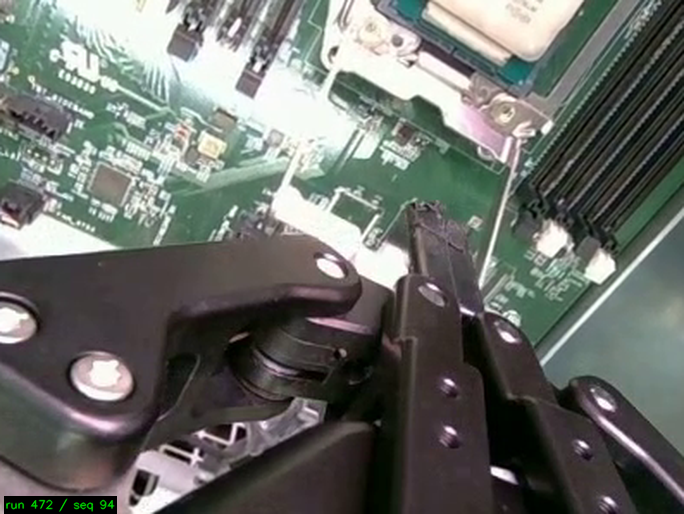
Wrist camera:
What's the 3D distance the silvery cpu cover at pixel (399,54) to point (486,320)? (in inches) about 3.8 inches
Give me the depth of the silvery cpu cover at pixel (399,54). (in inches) about 7.8 inches
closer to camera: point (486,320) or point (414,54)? point (486,320)
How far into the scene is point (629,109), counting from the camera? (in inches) about 8.1 inches
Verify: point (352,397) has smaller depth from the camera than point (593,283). yes
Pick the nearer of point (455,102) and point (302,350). point (302,350)
